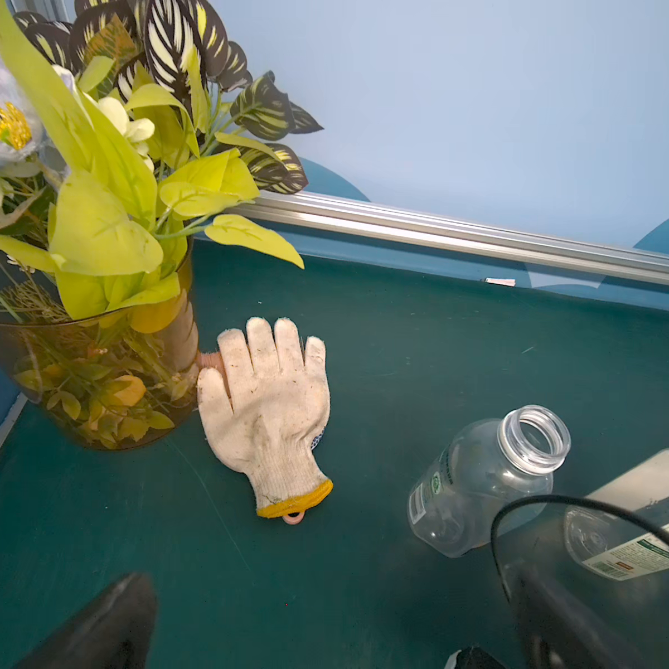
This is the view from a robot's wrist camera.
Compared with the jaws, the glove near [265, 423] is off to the left.
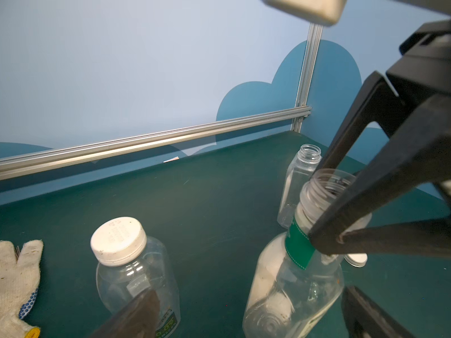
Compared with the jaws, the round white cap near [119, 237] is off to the left.
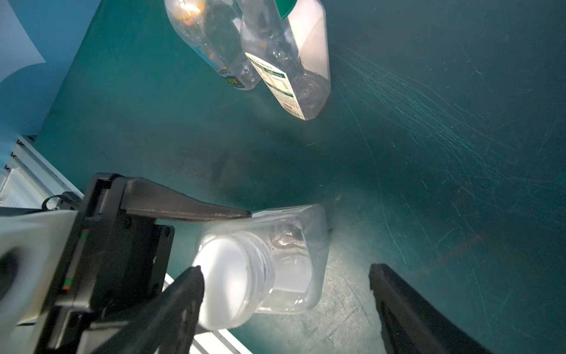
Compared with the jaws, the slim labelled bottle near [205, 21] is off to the left.
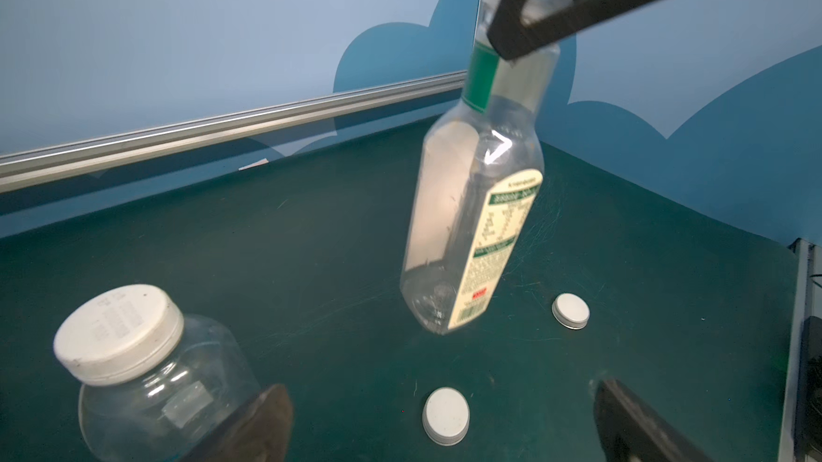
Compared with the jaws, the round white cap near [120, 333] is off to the left.
